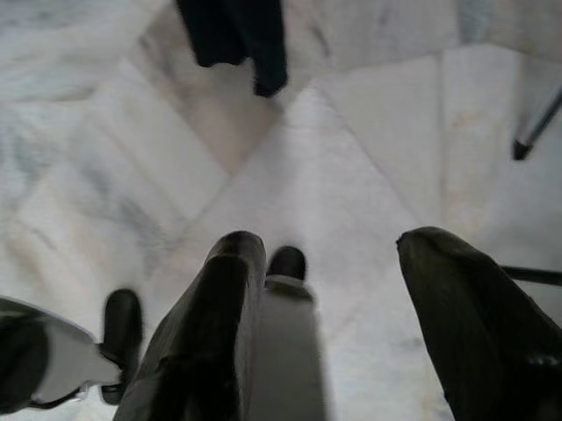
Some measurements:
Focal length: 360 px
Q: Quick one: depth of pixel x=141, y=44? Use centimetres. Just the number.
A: 68.5
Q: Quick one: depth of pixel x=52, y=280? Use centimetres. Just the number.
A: 65.3
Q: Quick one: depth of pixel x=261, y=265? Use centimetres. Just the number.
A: 9.6
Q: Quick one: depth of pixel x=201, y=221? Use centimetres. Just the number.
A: 65.3
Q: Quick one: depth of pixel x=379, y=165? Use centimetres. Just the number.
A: 65.1
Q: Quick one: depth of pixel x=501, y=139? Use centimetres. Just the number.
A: 65.0
